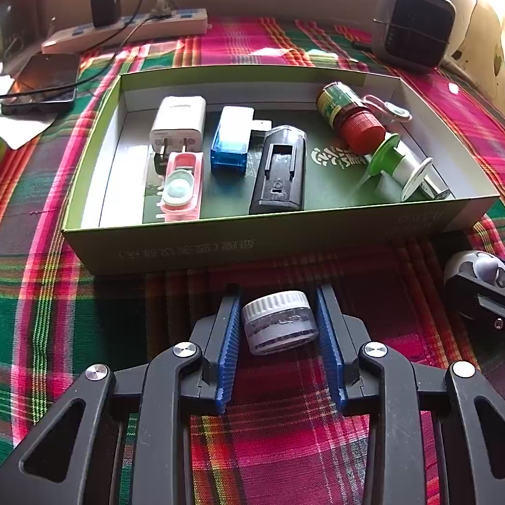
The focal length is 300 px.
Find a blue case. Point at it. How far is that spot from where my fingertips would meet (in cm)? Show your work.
Where the fingertips would meet: at (275, 294), depth ~ 13.1 cm
Blue case: at (232, 145), depth ~ 16.8 cm
Ahead = object depth - fingertip depth = 16.8 - 13.1 = 3.7 cm
Right of the fingertips ~ -2.5 cm
Down from the fingertips ~ -7.6 cm
Total distance = sqrt(ahead**2 + right**2 + down**2) = sqrt(3.7**2 + (-2.5)**2 + (-7.6)**2) = 8.8 cm
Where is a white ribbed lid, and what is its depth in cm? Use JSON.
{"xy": [277, 304], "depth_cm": 10.3}
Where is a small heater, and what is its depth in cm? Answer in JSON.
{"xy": [414, 25], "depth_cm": 31.4}
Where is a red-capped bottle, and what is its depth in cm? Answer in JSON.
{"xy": [350, 114], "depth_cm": 19.1}
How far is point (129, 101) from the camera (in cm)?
19.8
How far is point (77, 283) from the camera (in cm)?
11.9
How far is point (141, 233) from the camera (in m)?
0.105
